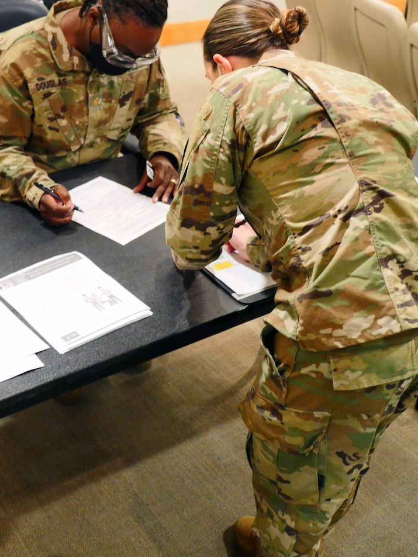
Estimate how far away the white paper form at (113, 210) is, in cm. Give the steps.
Opposite edges: (69, 190), (155, 228)
Real span ≈ 24.6 cm
Span in the image = √((155 − 69)² + (228 − 190)²) = 94 px
Focal length ≈ 630 px
Depth = focal length × real span ÷ span in the image = 630 × 24.6 ÷ 94 = 164.9 cm
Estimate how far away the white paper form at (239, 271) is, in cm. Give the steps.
Opposite edges: (218, 257), (267, 296)
Real span ≈ 14.2 cm
Span in the image = √((267 − 218)² + (296 − 257)²) = 63 px
Depth = focal length × real span ÷ span in the image = 630 × 14.2 ÷ 63 = 142.0 cm
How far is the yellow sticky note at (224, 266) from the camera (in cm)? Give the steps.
Opposite edges: (213, 268), (231, 262)
Real span ≈ 4.4 cm
Span in the image = √((231 − 213)² + (268 − 262)²) = 19 px
Depth = focal length × real span ÷ span in the image = 630 × 4.4 ÷ 19 = 145.9 cm
